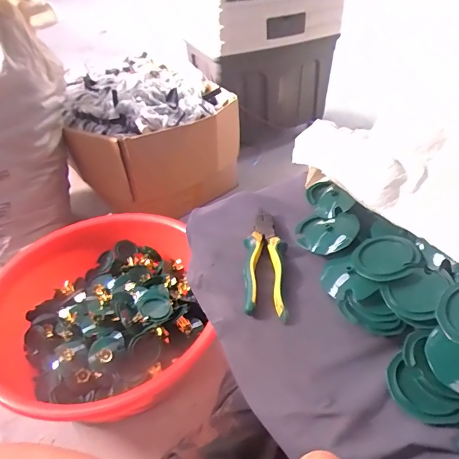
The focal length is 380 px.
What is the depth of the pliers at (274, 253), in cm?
52.1
